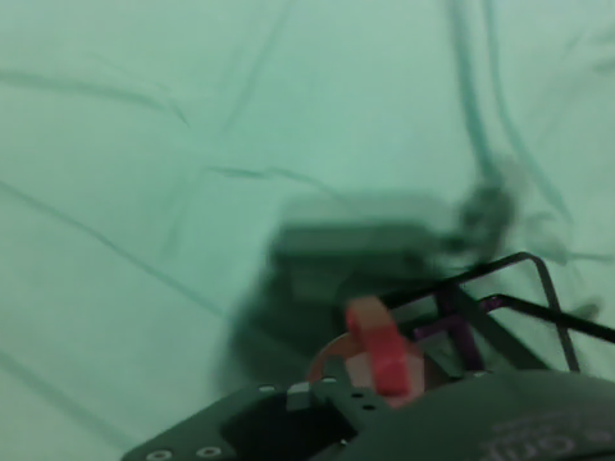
Could you check which is nearer to the camera, the surface at (391,231) or the spot seen at (377,348)? Answer in a sentence.
=> Comparing the surface at (391,231) and the spot seen at (377,348), the smaller distance from the camera belongs to the spot seen at (377,348).
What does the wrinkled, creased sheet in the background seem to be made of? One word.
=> Fabric
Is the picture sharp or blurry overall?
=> Rather blurry
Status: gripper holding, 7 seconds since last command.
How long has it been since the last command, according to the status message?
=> 7 seconds
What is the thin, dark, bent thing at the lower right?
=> It looks like a frame or rack made of thin dark bars.
